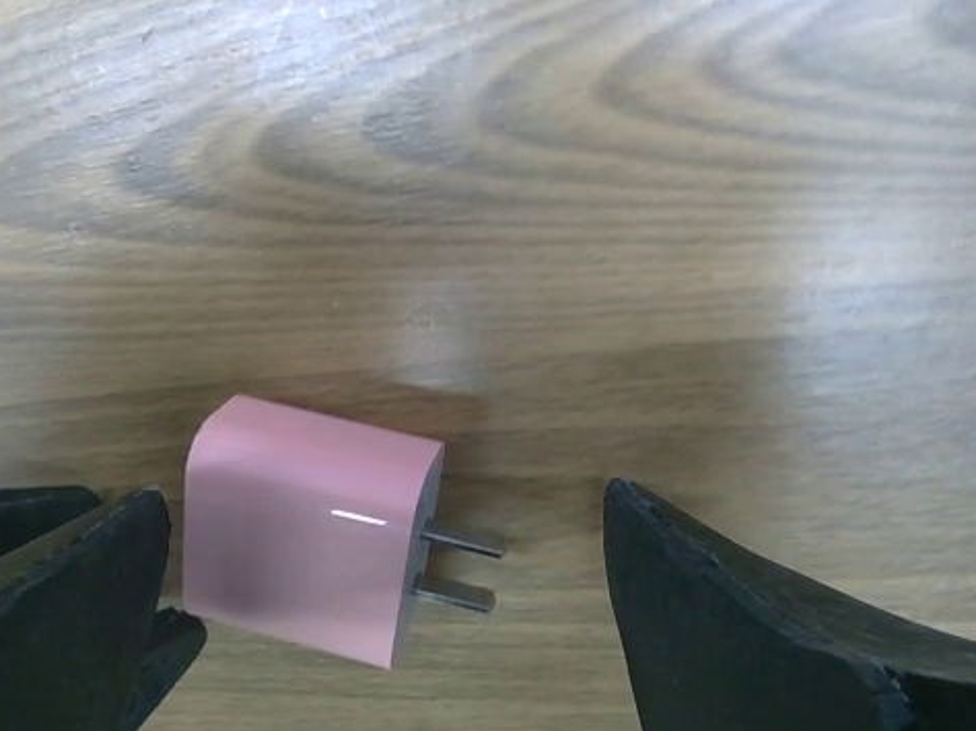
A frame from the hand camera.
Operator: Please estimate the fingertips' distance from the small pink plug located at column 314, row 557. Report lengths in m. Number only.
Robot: 0.015
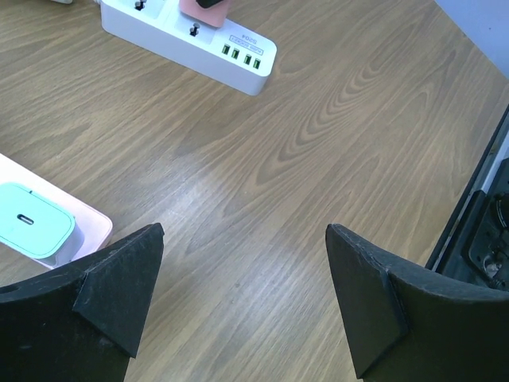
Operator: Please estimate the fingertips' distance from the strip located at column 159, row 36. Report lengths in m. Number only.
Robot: 0.215
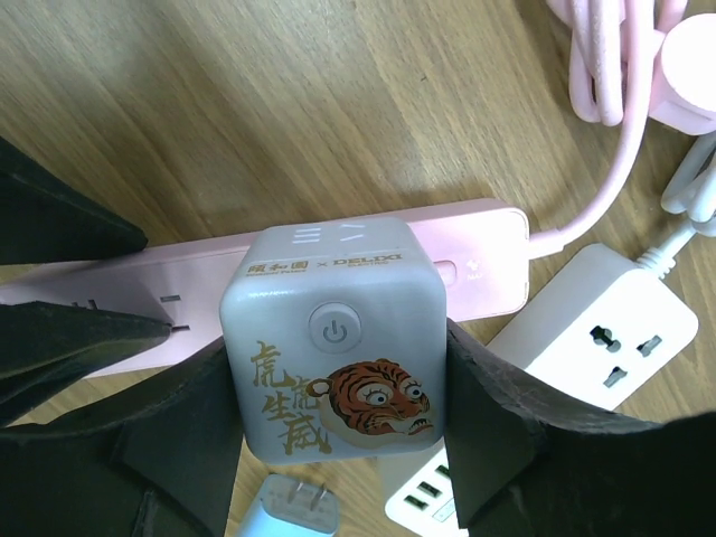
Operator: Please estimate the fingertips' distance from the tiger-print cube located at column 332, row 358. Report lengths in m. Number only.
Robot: 0.040
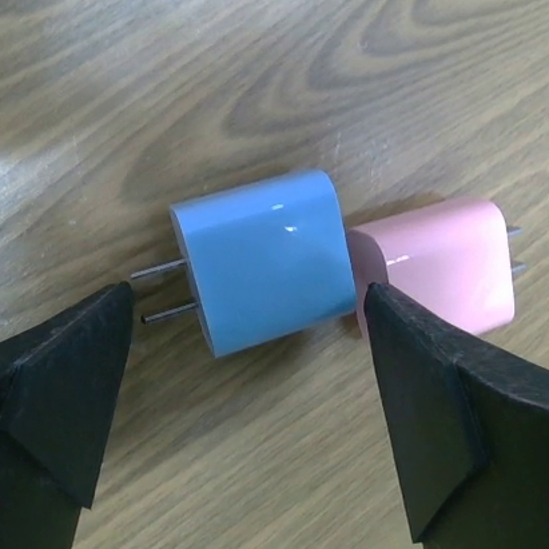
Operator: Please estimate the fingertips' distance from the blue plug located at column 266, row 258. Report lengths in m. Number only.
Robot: 0.020
